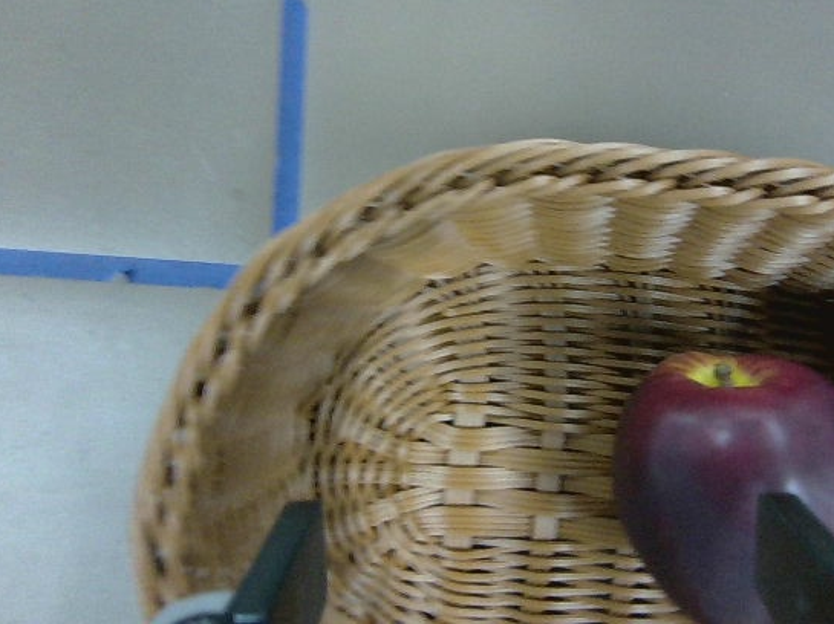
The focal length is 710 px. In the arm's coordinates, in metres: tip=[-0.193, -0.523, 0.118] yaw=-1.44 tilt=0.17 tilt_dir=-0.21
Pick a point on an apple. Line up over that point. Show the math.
Apple: pixel (716, 432)
Where the gripper would land: (502, 429)
Gap right in the picture ≈ 0.058 m
Gap up in the picture ≈ 0.009 m
Picture right, in the arm's axes = (cos(yaw), sin(yaw)) = (cos(-1.44), sin(-1.44)) = (0.130, -0.991)
Picture up, in the arm's axes = (-sin(yaw), cos(yaw)) = (0.991, 0.130)
Move = gap right × picture right + gap up × picture up = 0.058 × (0.130, -0.991) + 0.009 × (0.991, 0.130) = (0.016, -0.056) m
Goal = tip + move = (-0.193, -0.523) + (0.016, -0.056) = (-0.177, -0.579) m
Distance to move = √(0.016² + (-0.056)²) = 0.058 m
Already lined up (within 0.02 m)? 0.058 ≥ 0.02, so no
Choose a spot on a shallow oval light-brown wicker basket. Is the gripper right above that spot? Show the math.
Shallow oval light-brown wicker basket: pixel (424, 360)
Where the gripper would land: (502, 429)
Gap right in the picture ≈ -0.028 m
Gap up in the picture ≈ 0.027 m
Picture right, in the arm's axes = (cos(yaw), sin(yaw)) = (cos(-1.44), sin(-1.44)) = (0.130, -0.991)
Picture up, in the arm's axes = (-sin(yaw), cos(yaw)) = (0.991, 0.130)
Move = gap right × picture right + gap up × picture up = -0.028 × (0.130, -0.991) + 0.027 × (0.991, 0.130) = (0.023, 0.031) m
Goal = tip + move = (-0.193, -0.523) + (0.023, 0.031) = (-0.170, -0.492) m
Distance to move = √(0.023² + 0.031²) = 0.039 m
Lined up (within 0.02 m)? 0.039 ≥ 0.02, so no
